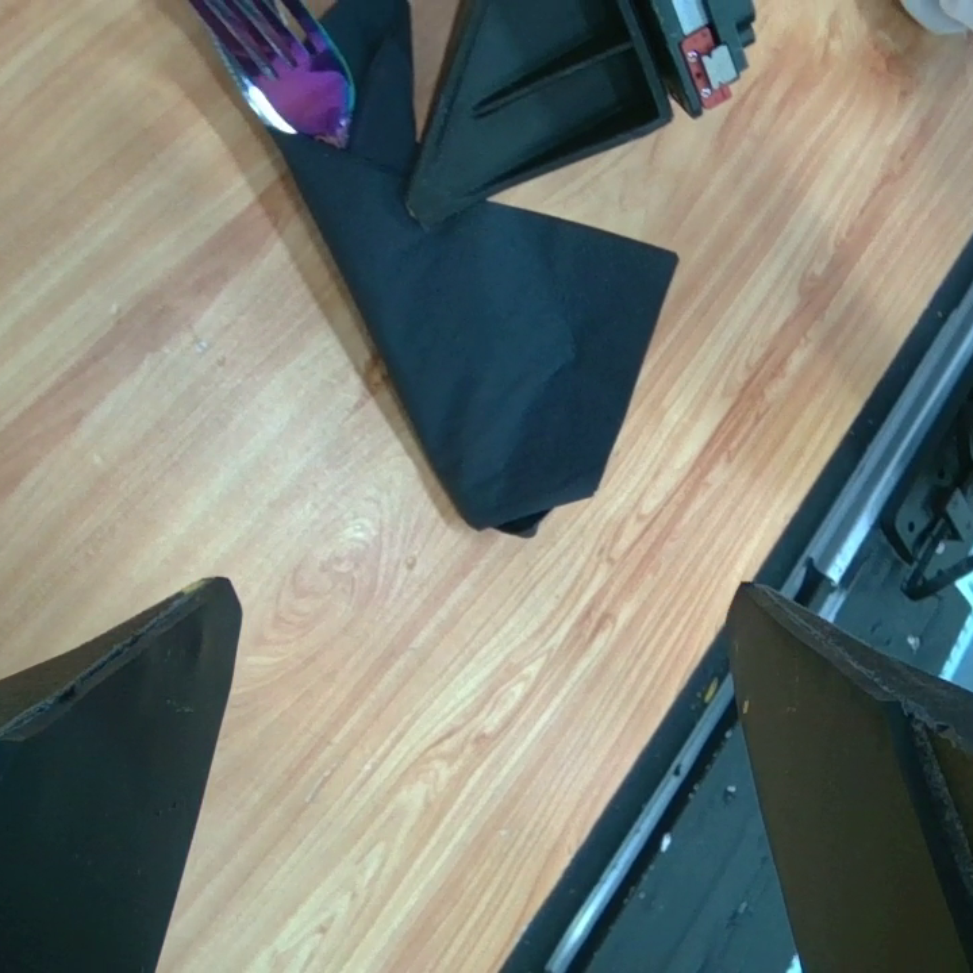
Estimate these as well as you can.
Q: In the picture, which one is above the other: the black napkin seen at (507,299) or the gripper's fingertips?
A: the black napkin seen at (507,299)
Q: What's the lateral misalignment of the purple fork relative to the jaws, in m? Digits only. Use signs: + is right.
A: -0.065
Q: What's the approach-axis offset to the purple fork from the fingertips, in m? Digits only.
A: 0.203
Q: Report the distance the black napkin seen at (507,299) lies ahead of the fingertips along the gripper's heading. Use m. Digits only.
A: 0.192
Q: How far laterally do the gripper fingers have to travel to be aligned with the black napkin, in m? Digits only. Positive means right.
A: +0.007
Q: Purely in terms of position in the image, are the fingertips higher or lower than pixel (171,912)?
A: higher
